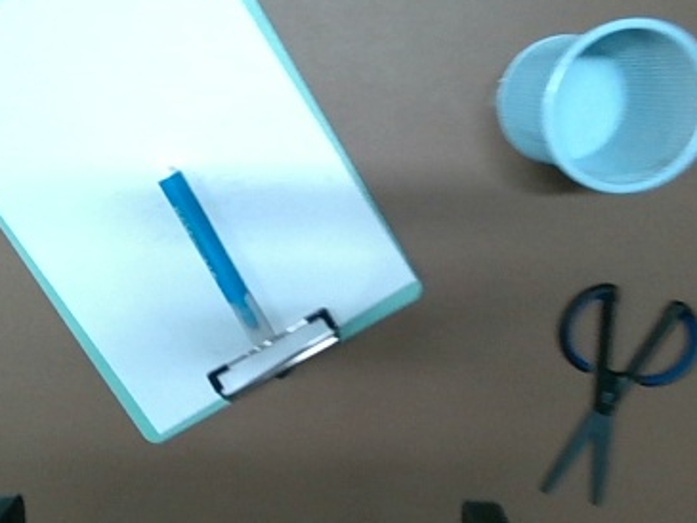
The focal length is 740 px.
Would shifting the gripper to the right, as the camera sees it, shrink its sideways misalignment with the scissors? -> yes
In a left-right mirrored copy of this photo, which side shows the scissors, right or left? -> left
